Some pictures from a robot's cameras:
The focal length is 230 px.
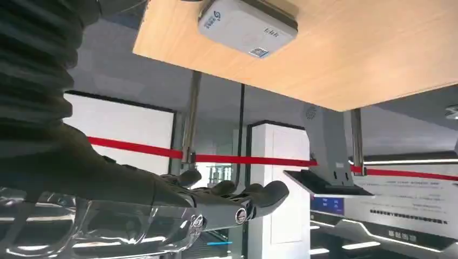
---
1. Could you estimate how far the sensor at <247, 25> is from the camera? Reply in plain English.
From the viewpoint of this photo, the sensor at <247, 25> is 0.31m away.
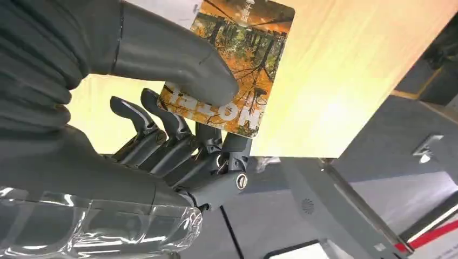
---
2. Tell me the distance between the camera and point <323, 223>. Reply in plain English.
Along the camera's viewing axis, point <323, 223> is 1.27m out.
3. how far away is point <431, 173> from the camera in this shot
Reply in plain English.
From the look of it, point <431, 173> is 3.65m from the camera.
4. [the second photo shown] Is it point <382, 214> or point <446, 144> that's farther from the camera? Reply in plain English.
Comparing how far point <382, 214> and point <446, 144> are from the camera, the farther is point <382, 214>.
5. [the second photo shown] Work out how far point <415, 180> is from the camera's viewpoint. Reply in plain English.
Point <415, 180> has a depth from the camera of 3.59m.
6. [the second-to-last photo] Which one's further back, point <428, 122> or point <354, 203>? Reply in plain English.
Between point <428, 122> and point <354, 203>, the one lying at greater depth is point <354, 203>.
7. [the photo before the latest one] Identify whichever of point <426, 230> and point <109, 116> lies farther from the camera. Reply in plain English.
Seen from the camera, of point <426, 230> and point <109, 116> the further one is point <426, 230>.
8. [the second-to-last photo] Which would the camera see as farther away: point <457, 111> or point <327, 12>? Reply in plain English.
Of point <457, 111> and point <327, 12>, the more remote from the camera is point <457, 111>.
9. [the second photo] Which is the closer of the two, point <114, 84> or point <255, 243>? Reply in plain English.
Point <114, 84> and point <255, 243> differ in depth, and the closer of them is point <114, 84>.
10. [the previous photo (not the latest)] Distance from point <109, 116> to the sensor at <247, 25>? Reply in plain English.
Measured in 3D, the distance from the sensor at <247, 25> to point <109, 116> is 3.61m.
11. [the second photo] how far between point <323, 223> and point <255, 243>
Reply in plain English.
In the real scene, point <323, 223> and point <255, 243> are separated by 1.70m, point to point.
